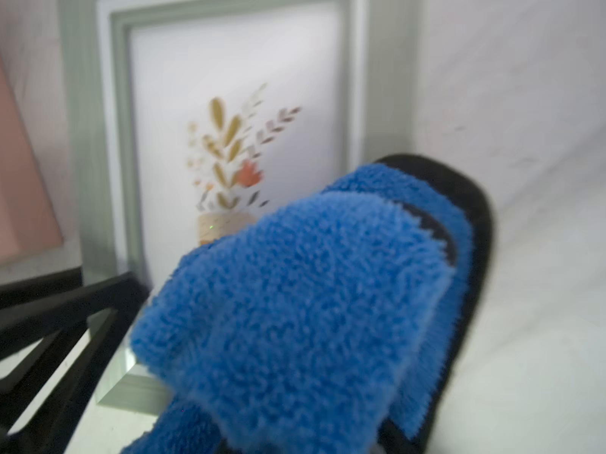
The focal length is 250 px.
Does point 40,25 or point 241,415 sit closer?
point 241,415

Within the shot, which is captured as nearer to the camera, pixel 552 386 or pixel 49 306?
pixel 49 306

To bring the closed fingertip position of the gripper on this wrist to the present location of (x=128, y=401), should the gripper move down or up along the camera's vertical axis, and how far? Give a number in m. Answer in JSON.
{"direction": "down", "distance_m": 0.037}

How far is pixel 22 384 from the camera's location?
98mm

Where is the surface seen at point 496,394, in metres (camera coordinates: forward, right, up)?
(0.121, 0.085, -0.069)

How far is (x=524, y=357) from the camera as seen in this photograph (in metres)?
0.117

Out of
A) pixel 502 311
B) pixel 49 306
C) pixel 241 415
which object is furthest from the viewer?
pixel 502 311

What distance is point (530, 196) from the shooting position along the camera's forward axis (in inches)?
4.23

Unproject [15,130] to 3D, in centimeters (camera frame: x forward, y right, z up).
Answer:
(12.7, -16.1, 5.0)

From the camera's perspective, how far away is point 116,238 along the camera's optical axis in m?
0.126

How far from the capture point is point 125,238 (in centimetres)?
12.6

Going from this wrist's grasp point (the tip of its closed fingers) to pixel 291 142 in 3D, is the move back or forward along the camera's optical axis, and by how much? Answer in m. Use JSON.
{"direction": "forward", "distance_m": 0.018}

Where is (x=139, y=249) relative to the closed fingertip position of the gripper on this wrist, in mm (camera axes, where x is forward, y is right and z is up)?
(34, -80, 39)

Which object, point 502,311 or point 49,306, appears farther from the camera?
point 502,311

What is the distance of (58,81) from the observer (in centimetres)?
12.3

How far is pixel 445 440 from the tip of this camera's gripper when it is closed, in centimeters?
9.2

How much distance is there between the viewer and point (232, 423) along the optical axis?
0.160 feet

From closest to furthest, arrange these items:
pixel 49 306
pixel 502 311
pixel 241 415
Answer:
pixel 241 415 → pixel 49 306 → pixel 502 311

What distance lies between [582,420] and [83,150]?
10.09 inches

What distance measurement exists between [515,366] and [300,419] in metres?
0.117

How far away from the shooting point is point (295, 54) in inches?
4.25

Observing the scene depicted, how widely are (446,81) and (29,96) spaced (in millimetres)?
208

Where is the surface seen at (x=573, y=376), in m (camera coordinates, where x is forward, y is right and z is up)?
(0.116, 0.111, -0.058)

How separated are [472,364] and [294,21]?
15.9 cm

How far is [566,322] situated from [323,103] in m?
0.130

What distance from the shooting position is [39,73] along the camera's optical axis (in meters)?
0.123

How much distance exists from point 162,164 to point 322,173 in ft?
0.261
